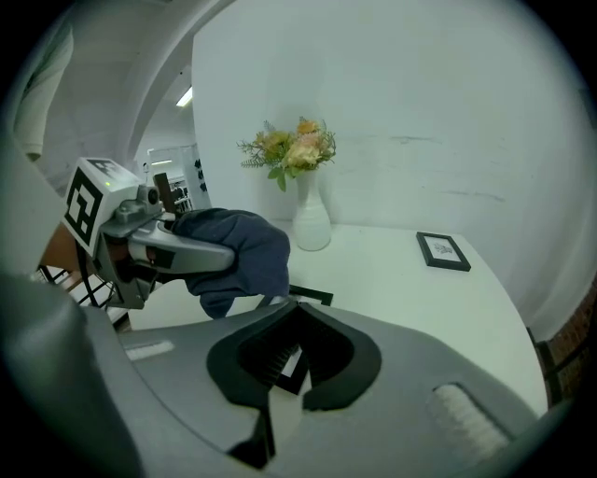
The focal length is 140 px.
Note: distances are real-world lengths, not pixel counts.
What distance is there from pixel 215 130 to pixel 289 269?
76.4 cm

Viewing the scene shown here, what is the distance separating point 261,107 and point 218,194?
0.509m

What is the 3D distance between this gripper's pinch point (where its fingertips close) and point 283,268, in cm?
4.4

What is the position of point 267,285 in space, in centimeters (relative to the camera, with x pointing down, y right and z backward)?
(5.1, -3.3, -13.8)

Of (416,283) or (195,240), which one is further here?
(416,283)

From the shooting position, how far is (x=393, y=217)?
1.363 feet

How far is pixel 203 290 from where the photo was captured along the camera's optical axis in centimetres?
12.3

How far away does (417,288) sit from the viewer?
0.204 metres

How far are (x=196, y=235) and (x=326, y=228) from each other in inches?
11.14

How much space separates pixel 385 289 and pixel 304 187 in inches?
10.40

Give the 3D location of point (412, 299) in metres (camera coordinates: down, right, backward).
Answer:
(0.108, 0.192, -0.188)

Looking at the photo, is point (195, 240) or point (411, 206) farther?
point (411, 206)

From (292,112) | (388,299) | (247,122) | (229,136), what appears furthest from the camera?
(229,136)

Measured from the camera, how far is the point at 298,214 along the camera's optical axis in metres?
0.338

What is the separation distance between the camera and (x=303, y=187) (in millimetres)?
306

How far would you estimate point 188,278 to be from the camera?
0.119m

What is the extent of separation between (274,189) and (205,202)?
199.48 inches

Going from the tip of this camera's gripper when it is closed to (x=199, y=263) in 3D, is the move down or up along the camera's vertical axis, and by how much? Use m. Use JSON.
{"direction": "up", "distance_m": 0.026}

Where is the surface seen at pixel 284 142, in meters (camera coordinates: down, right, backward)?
(-0.196, -0.030, -0.265)

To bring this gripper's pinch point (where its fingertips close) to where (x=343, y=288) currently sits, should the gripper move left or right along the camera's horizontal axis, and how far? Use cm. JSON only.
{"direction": "right", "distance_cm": 8.8}

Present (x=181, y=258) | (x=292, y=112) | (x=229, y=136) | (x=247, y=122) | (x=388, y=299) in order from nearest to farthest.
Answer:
(x=181, y=258)
(x=388, y=299)
(x=292, y=112)
(x=247, y=122)
(x=229, y=136)

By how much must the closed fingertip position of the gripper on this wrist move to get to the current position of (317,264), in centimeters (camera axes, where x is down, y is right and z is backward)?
(1.4, 4.9, -20.8)

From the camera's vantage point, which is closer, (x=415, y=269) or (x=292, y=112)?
(x=415, y=269)

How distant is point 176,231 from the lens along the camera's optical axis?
0.116m

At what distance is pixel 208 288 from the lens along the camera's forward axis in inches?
4.88

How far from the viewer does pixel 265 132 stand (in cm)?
46.9

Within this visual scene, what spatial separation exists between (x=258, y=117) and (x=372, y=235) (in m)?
0.604
